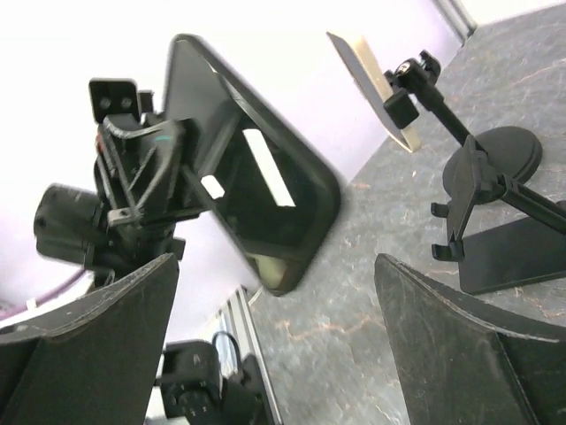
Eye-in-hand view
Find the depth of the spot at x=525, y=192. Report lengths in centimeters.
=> About 28.3 centimeters from the camera.
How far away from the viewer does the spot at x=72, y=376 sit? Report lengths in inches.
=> 2.9 inches or so.
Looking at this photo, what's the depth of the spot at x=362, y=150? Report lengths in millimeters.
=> Estimated at 747 millimeters.
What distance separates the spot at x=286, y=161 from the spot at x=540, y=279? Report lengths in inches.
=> 11.4 inches or so.
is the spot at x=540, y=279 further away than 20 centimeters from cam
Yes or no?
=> Yes.
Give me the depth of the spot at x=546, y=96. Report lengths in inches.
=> I'd say 16.7 inches.
